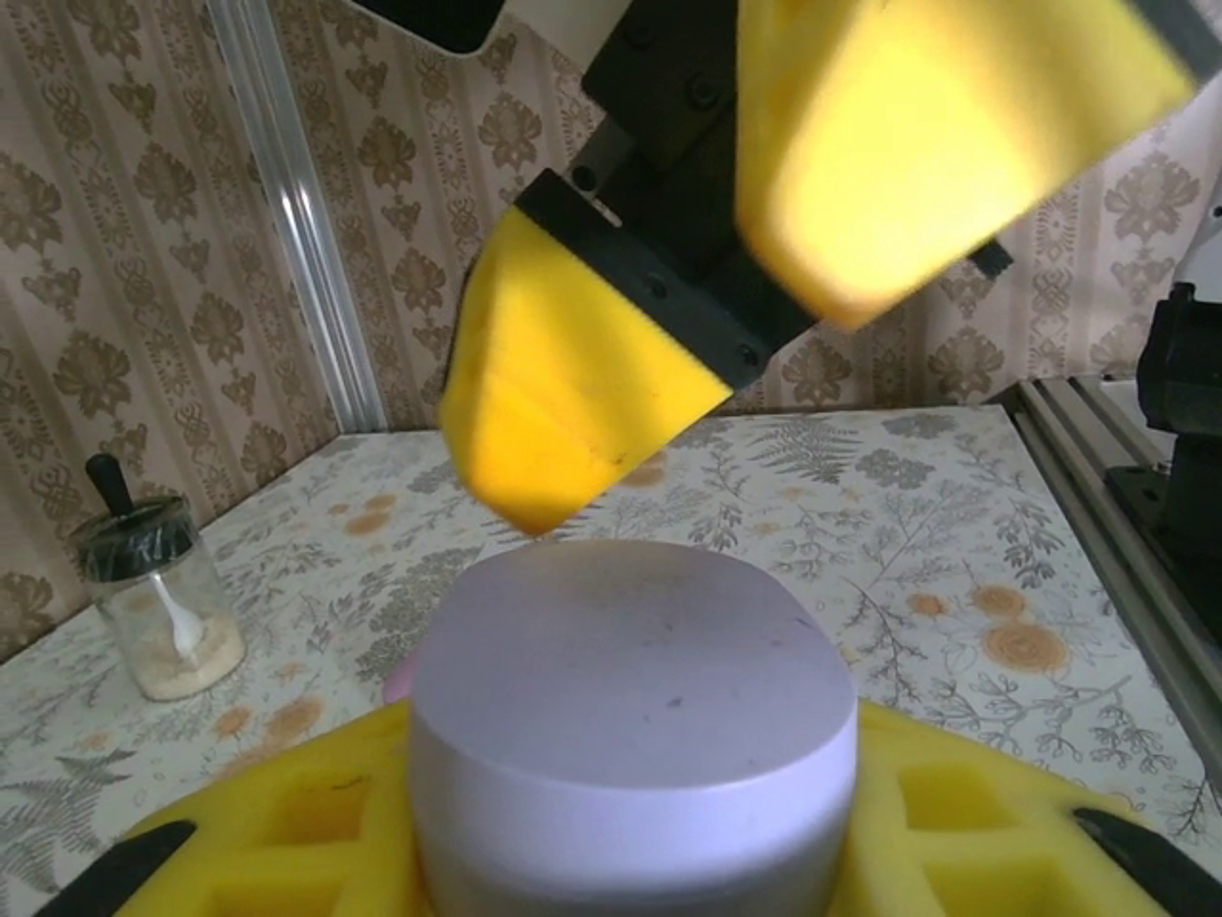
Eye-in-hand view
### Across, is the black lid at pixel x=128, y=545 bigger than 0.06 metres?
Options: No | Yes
No

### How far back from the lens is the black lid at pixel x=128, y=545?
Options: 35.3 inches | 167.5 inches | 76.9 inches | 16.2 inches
16.2 inches

